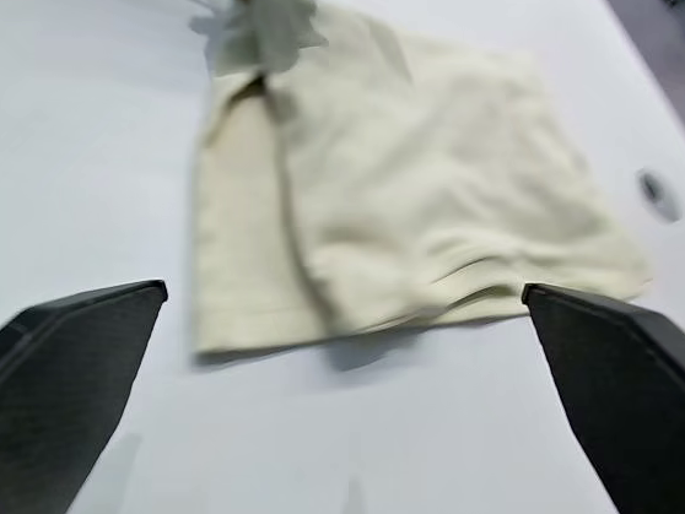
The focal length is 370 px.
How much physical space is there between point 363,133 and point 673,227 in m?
0.305

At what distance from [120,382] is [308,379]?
0.280 feet

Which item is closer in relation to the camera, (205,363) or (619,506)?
(619,506)

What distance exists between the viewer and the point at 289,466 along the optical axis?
0.138 meters

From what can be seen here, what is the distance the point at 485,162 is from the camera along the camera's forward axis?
0.264m

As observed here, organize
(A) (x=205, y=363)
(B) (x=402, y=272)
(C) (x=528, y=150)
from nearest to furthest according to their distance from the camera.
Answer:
(A) (x=205, y=363)
(B) (x=402, y=272)
(C) (x=528, y=150)

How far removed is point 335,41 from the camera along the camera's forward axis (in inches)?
9.71

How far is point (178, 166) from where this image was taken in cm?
17.4

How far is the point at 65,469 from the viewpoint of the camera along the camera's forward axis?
63 mm

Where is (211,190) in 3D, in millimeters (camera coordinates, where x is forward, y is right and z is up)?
(176, -61, 31)

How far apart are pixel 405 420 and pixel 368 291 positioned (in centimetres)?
6.0

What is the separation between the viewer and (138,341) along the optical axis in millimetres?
87

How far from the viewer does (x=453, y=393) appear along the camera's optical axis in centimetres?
17.7

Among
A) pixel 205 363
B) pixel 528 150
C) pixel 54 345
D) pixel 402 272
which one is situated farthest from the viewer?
pixel 528 150

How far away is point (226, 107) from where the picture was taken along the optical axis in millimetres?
199

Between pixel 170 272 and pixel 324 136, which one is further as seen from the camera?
pixel 324 136

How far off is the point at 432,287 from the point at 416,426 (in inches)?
2.73

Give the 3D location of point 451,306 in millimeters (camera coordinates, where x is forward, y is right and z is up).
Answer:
(197, 58, -26)

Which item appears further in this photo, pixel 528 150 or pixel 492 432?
pixel 528 150

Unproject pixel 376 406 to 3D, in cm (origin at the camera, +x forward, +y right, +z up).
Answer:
(16.1, 1.5, -6.6)

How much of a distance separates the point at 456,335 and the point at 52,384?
0.170 metres

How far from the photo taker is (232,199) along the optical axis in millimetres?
179

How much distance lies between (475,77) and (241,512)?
327 mm
